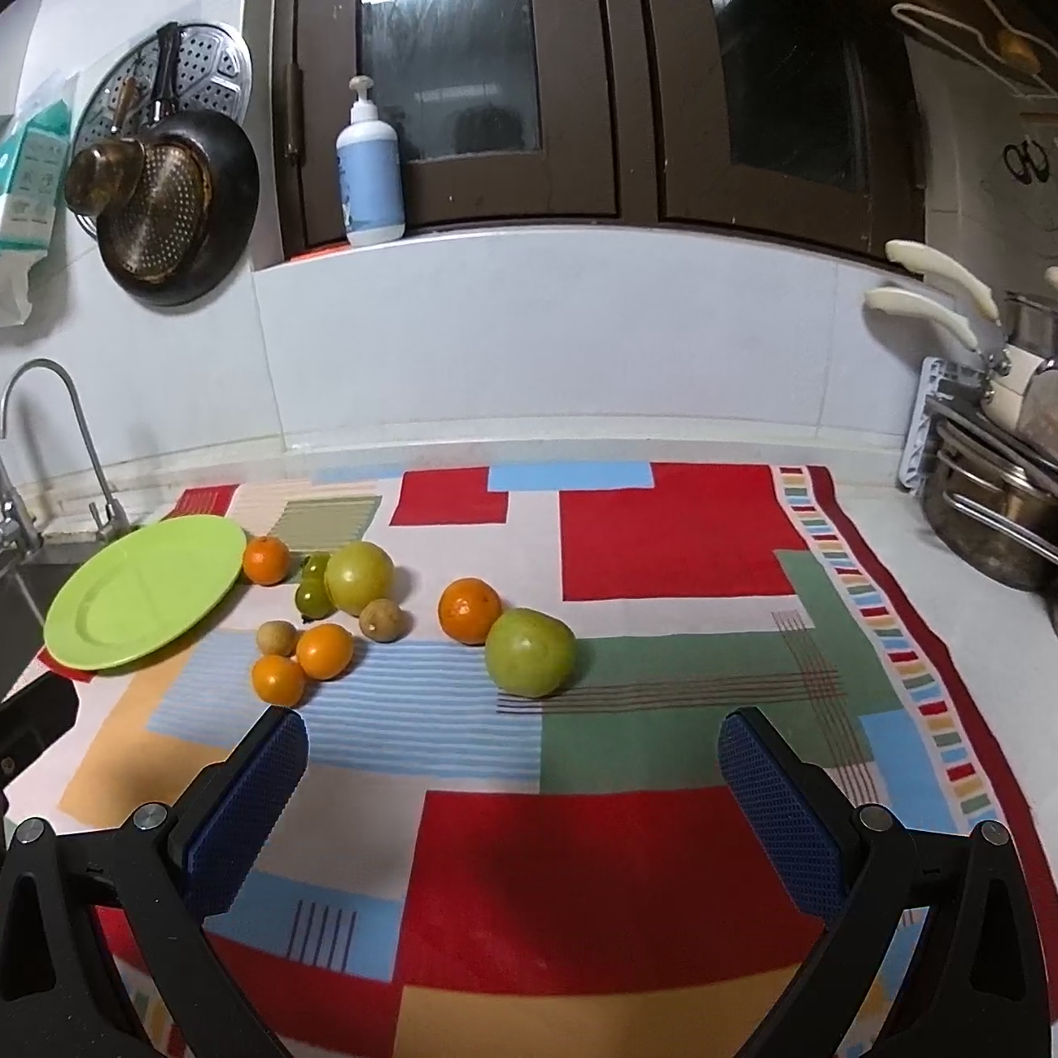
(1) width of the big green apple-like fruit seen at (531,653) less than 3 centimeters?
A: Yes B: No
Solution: B
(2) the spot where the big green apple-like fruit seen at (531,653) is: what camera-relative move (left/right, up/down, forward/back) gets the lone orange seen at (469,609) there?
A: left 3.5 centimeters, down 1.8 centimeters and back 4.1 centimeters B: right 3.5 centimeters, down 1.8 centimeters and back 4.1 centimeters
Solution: B
